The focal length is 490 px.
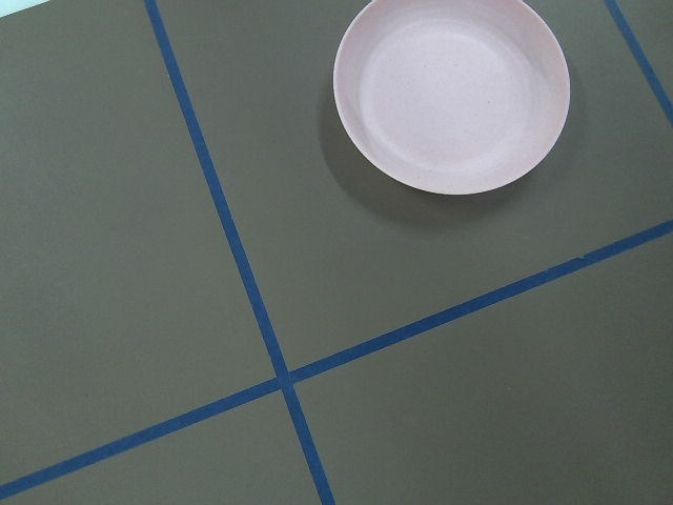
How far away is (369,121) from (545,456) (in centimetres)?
31.3

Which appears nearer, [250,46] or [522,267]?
[522,267]

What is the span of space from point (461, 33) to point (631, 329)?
0.982 ft

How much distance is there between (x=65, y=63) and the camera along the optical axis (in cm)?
44.3

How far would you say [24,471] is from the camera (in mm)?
385

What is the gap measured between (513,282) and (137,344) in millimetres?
318

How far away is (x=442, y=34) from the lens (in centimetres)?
44.6

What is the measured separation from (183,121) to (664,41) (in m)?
0.448

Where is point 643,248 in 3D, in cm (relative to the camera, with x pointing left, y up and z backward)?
(-26.3, 0.5, -41.7)

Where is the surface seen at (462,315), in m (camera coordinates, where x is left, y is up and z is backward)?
(-0.105, -0.051, -0.407)

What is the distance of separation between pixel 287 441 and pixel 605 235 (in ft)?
1.045

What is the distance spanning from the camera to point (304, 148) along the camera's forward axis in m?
0.431

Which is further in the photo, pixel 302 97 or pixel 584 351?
pixel 302 97

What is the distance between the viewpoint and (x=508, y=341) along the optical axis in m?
0.404

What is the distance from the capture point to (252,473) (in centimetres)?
38.6

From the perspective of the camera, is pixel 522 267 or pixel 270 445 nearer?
pixel 270 445

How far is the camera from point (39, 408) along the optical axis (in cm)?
39.3

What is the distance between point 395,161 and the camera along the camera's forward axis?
1.387 feet

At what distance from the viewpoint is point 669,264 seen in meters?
0.415

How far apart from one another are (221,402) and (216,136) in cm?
22.8

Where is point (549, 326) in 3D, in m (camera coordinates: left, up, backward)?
(-0.177, -0.060, -0.406)
